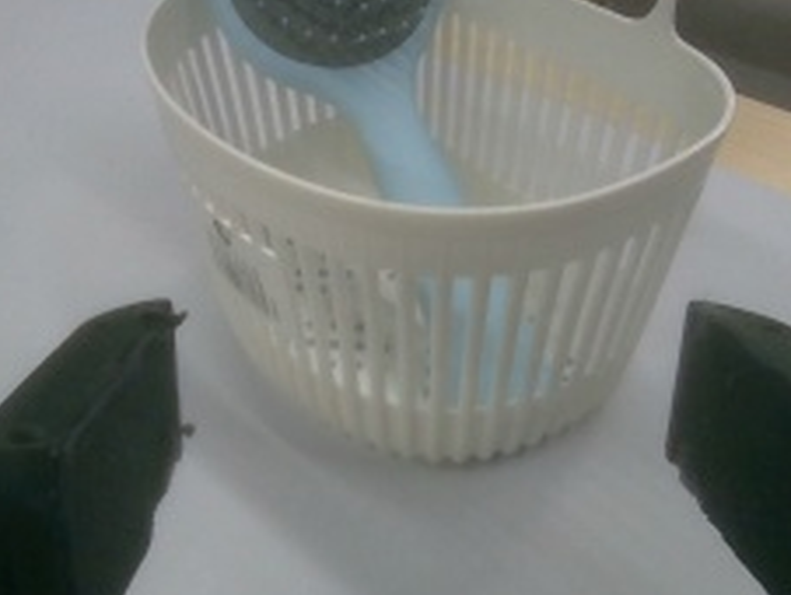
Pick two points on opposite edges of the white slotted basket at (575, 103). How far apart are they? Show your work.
Actual size: about 13.0 cm
Edges: (207, 249), (719, 136)
Size in the image = sqrt((719 - 207)^2 + (249 - 136)^2) = 524 px
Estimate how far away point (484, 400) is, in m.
0.205
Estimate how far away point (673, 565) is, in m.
0.203
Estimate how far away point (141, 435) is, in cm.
8.4
